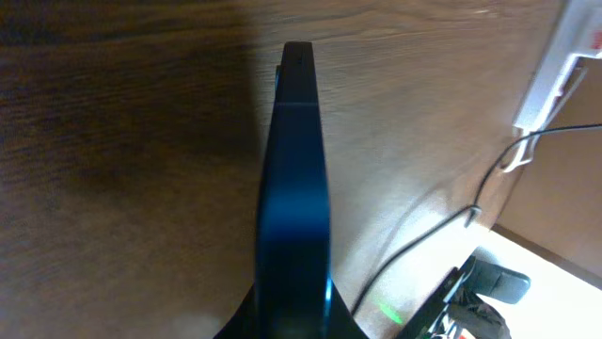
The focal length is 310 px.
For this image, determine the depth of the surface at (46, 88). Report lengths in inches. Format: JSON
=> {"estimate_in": 2.5}
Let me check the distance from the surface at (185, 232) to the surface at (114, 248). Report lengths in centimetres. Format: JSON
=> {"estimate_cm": 2.2}
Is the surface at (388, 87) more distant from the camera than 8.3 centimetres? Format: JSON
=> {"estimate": true}
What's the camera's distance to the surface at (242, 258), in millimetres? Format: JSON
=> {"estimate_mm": 130}
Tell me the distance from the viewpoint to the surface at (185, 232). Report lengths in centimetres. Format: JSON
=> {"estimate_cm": 10.3}
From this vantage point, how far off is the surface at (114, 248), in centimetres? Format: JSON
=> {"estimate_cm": 8.7}
